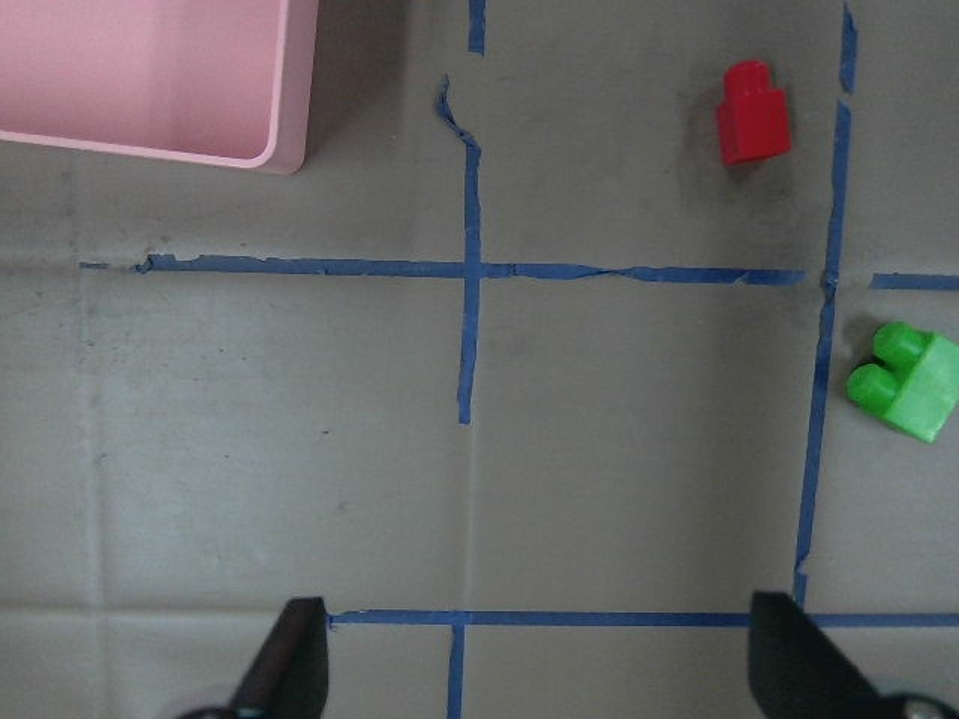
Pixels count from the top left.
### Looking at the image, how far left or right of the fingertips is the green two-stud block at (910, 390)? Measure in cm. Leave out the unit. Count left as positive.
-25.8

### Calculate the tool-frame translation, excluding approach, that aligns the gripper with the red block at (754, 116). Measure in cm. Leave out the unit. Count left and down as positive.
(-15.0, -18.0)

### how much further forward from the gripper tips to the green two-stud block at (910, 390)
Measure in cm. Leave out the unit.
28.0

### In the image, to point at the green two-stud block at (910, 390), up or down for the end effector?
up

### Robot self-check: advance 10 centimeters in gripper direction; still short of the red block at (754, 116)? Reply YES or NO.
YES

